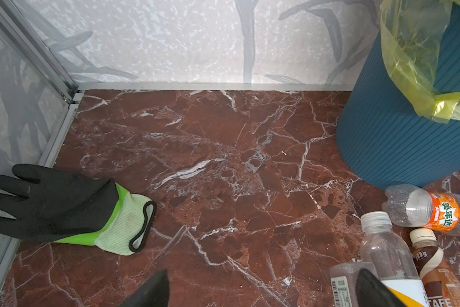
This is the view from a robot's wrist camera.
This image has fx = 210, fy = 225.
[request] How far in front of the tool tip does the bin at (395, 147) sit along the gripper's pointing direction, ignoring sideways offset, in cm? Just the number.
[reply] 21.5
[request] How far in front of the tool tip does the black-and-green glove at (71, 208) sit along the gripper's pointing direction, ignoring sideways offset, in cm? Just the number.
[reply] 19.2
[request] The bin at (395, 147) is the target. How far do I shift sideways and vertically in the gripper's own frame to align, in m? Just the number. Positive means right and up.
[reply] [0.193, -0.033]
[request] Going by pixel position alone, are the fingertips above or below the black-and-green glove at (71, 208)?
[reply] below
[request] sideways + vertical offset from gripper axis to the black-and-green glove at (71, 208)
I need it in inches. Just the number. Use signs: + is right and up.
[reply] [-10.8, -4.3]
